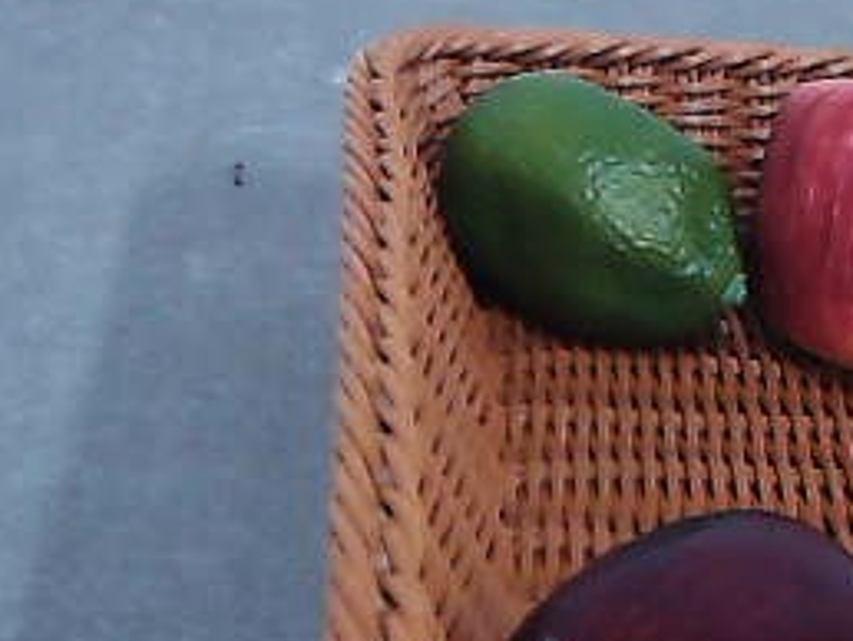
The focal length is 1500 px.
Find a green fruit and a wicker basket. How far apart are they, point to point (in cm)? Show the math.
Green fruit: pixel (586, 209), depth ≈ 34.6 cm
Wicker basket: pixel (504, 454), depth ≈ 33.1 cm
Gap across the image ≈ 5.9 cm
Depth gap = 34.6 − 33.1 = 1.5 cm
Total distance = √(gap across the image² + depth gap²) = √(5.9² + 1.5²) = 6.1 cm
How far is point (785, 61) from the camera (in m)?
0.409
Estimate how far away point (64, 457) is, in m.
0.332
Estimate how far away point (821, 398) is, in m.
0.368
